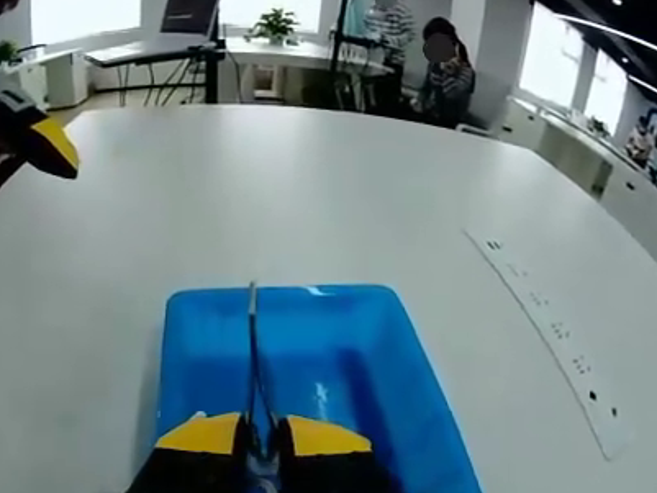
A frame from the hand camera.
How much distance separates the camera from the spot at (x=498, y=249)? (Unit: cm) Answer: 36.3
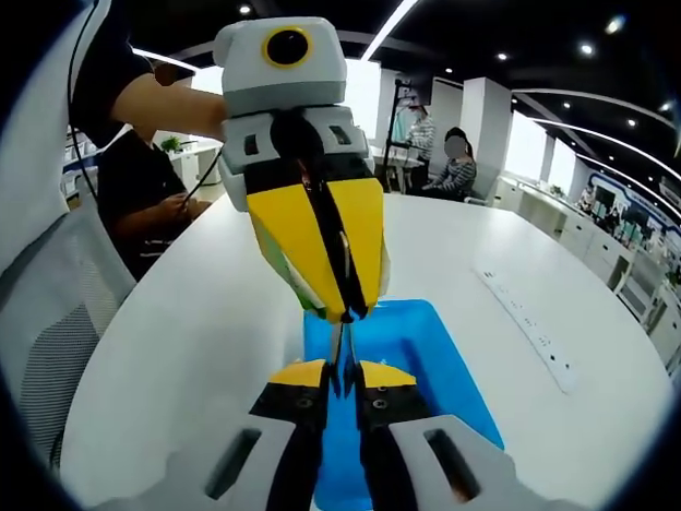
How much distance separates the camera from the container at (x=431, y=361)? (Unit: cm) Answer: 18.7
